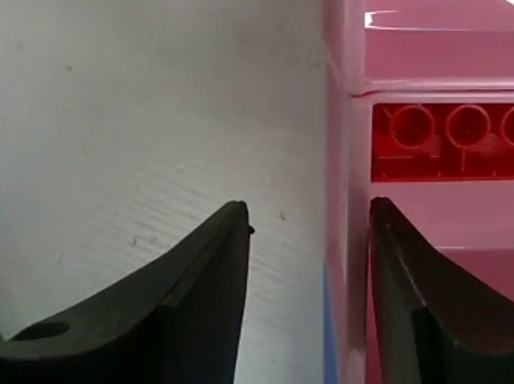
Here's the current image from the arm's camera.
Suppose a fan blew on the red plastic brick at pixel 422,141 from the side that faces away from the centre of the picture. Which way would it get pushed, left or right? left
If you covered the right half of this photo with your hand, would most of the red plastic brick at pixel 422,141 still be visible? no
